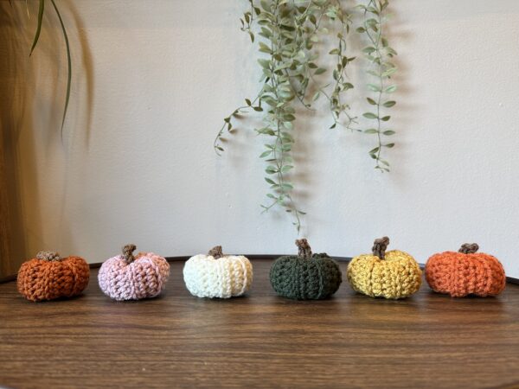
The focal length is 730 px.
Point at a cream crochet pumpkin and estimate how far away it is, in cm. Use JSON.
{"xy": [218, 275], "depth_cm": 72.3}
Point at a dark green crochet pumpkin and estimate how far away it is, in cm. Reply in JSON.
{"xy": [305, 275], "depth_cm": 72.1}
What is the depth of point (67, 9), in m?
0.914
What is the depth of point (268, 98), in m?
0.891
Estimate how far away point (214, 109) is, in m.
0.925
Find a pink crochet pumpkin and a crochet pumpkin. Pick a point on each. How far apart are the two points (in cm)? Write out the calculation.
Pink crochet pumpkin: pixel (133, 275), depth ~ 72.5 cm
Crochet pumpkin: pixel (465, 272), depth ~ 72.5 cm
Difference across the image ~ 32.9 cm
Depth difference = 72.5 - 72.5 = 0.0 cm
Total distance = sqrt(difference across the image**2 + depth difference**2) = sqrt(32.9**2 + 0.0**2) = 32.9 cm
